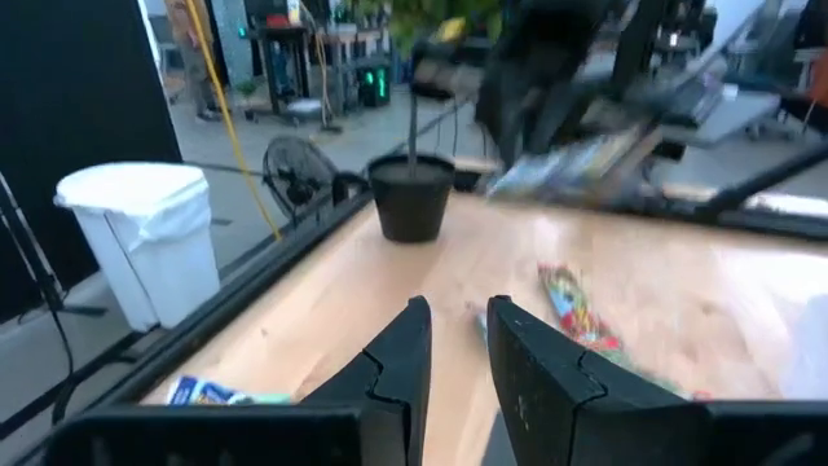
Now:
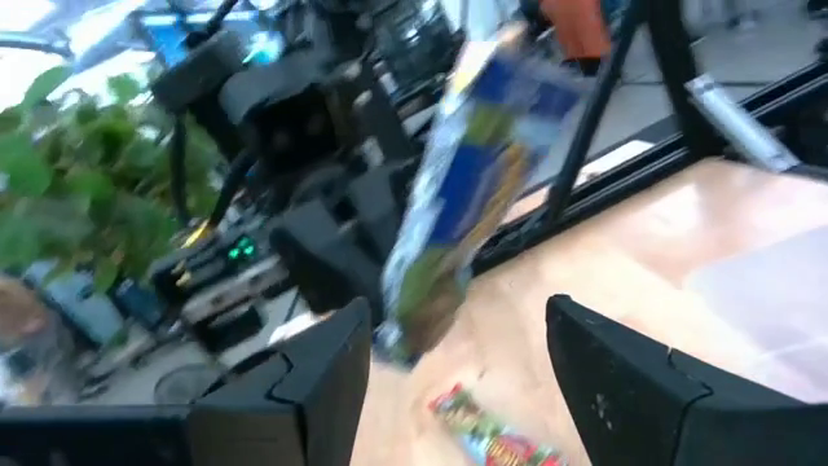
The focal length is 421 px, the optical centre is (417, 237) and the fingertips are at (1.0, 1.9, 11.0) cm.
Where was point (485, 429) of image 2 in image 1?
[576, 298]
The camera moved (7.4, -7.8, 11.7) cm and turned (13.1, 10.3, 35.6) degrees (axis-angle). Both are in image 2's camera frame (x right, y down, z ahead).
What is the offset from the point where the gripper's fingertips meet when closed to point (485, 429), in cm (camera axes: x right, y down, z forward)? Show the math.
Same point in image 1: (576, 298)
Lens distortion: small
With the camera's turn undone = (576, 298) rotated by (-13.1, -10.3, -35.6) degrees = (536, 307)
Shift in y = 307 − 429 = -122 px
Pixels from centre = 307 − 237 = 70 px
Depth = (focal length × move down − pixels from centre × move ahead) ÷ shift = (421 × (-7.8) − 70 × 11.7) ÷ (-122) = (-3283.8 − 819) ÷ (-122) = -4102.8 ÷ (-122) = 33.6 cm
Right of the camera = (x − centre x) × depth ÷ focal length = (485 − 417) × 33.6 ÷ 421 = 5.4 cm
Down from the camera = (y − centre y) × depth ÷ focal length = (429 − 237) × 33.6 ÷ 421 = 15.3 cm
Offset = (right, down, depth) − fingertips = (5.4, 15.3, 33.6) − (1.0, 1.9, 11.0) = (4.4, 13.4, 22.6) cm
Would closing now pinch that exact spot? no
